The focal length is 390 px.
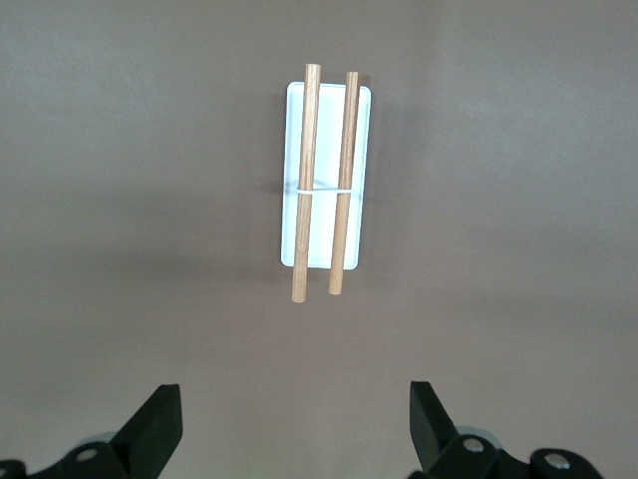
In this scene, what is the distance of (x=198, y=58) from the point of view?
0.47 m

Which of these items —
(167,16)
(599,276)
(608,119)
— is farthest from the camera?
(599,276)

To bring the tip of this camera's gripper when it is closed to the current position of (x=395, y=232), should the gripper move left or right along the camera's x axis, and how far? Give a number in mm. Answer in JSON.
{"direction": "right", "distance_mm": 110}

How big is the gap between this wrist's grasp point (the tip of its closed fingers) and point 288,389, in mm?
455

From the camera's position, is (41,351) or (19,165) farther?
(41,351)

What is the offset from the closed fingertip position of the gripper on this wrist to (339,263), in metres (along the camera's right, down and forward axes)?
(0.030, -0.040, 0.270)

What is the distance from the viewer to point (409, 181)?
0.51 m

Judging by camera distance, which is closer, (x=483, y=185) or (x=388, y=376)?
(x=483, y=185)

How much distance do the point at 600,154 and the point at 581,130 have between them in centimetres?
4.3

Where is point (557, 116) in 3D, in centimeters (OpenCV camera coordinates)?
(30.4, -16.4, 49.4)

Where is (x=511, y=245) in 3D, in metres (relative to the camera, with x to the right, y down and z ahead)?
(0.264, 0.003, 0.535)

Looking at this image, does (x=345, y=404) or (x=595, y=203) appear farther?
(x=345, y=404)

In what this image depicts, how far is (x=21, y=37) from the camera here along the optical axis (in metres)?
0.47

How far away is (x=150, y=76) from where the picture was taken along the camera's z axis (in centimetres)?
47.9

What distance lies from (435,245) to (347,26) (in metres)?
0.30

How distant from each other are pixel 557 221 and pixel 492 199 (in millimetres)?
98

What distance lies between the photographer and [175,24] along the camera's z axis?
0.47m

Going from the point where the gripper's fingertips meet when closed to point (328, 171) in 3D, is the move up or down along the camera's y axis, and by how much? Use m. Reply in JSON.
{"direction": "up", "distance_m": 0.151}

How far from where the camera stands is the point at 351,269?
54.2 cm

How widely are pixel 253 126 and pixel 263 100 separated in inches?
1.36

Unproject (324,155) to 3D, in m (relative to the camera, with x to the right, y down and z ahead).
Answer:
(0.003, -0.108, 0.472)

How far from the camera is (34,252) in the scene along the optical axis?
0.53 m

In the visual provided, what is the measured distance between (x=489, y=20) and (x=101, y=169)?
52.7 cm

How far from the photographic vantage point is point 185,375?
22.85 inches

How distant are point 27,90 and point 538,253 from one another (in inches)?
27.85

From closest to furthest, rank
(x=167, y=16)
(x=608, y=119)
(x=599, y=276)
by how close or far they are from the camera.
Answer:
(x=167, y=16)
(x=608, y=119)
(x=599, y=276)

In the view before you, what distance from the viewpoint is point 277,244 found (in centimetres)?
53.2
